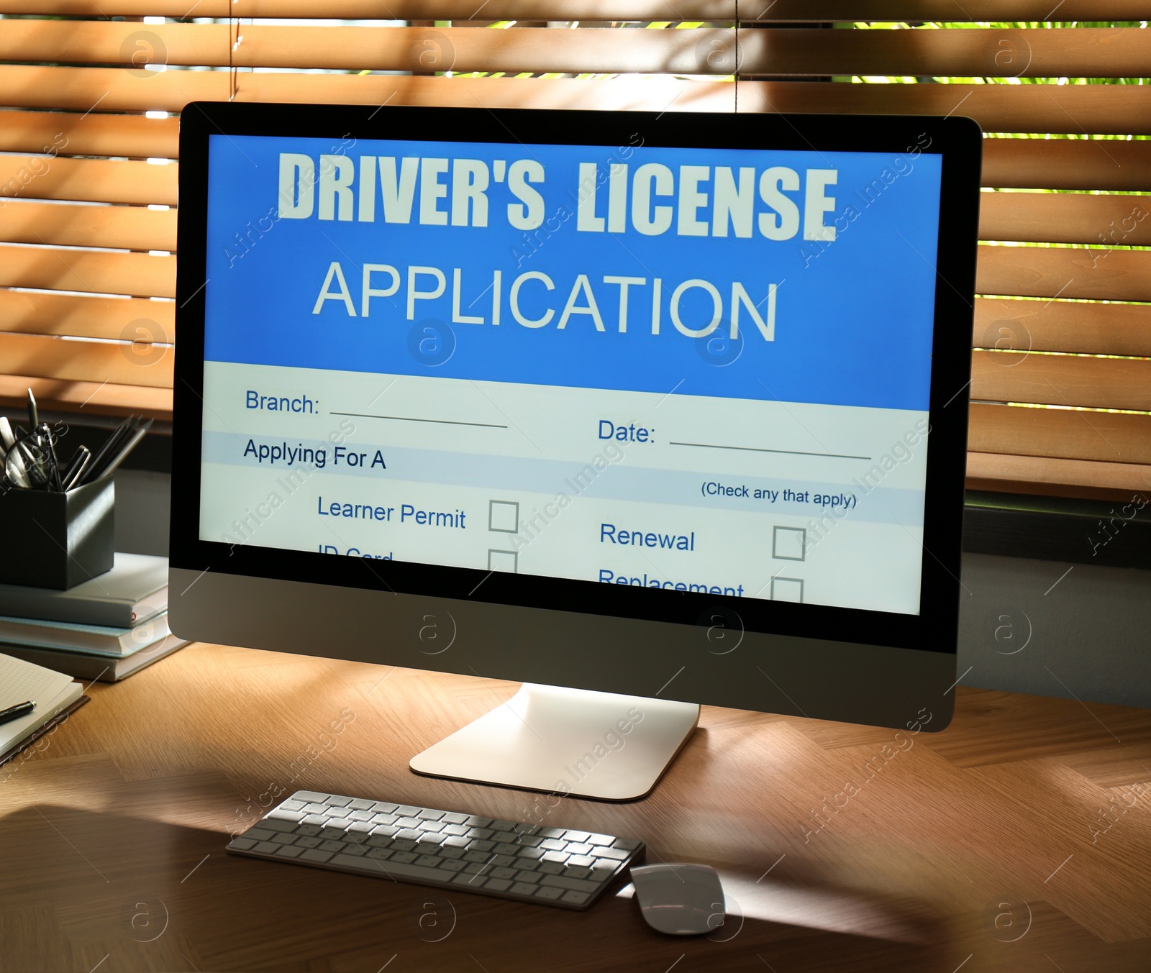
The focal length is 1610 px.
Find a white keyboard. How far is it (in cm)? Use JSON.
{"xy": [441, 849], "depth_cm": 114.6}
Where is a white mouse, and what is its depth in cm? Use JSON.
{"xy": [679, 898], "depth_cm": 109.0}
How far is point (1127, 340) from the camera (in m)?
1.479
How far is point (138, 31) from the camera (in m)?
1.716
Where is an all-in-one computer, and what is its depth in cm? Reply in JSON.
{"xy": [579, 414], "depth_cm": 124.8}
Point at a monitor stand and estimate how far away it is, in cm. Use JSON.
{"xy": [567, 743], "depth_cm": 132.9}
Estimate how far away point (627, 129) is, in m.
1.228
